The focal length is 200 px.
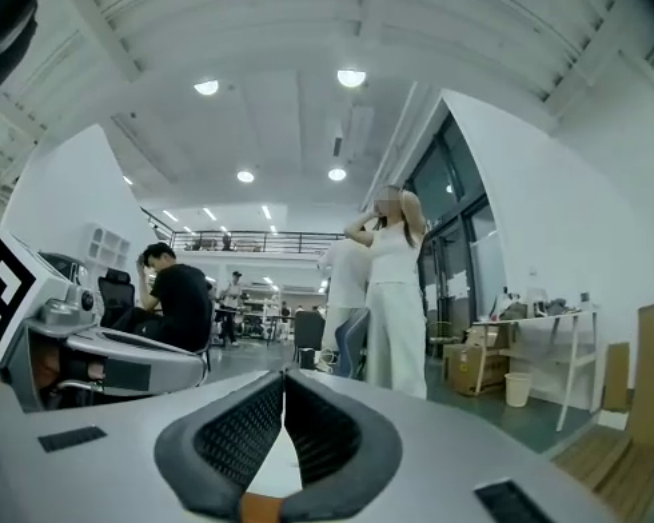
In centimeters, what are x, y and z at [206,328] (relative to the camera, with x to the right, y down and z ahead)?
(-83.6, 47.8, 120.5)

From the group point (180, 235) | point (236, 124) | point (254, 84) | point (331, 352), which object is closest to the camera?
point (331, 352)

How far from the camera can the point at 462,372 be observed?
173.6 cm

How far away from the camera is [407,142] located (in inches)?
166.00

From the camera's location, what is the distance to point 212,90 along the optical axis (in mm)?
2961

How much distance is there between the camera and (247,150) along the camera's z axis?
4.91 metres

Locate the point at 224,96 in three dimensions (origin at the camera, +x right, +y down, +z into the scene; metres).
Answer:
(-2.048, -3.691, 3.369)

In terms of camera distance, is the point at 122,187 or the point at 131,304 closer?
the point at 131,304

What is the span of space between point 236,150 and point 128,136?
3212 mm

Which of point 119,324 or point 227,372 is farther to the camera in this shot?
point 227,372

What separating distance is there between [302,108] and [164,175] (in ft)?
16.30

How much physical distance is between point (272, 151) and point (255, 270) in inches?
136.66

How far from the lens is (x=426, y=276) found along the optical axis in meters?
4.28

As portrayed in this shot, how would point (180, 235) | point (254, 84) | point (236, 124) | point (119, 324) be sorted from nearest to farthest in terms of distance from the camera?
point (119, 324) < point (254, 84) < point (236, 124) < point (180, 235)

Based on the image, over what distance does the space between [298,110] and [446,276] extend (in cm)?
465.1

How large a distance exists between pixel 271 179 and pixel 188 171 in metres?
2.73

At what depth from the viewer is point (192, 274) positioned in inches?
47.84

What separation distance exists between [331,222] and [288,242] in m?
1.55

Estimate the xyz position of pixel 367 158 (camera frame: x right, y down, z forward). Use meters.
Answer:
(1.161, -2.775, 5.222)

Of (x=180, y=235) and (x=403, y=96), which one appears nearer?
(x=403, y=96)

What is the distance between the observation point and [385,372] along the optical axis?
101.1 cm

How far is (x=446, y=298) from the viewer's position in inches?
140.98

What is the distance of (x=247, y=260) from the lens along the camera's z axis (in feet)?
18.67
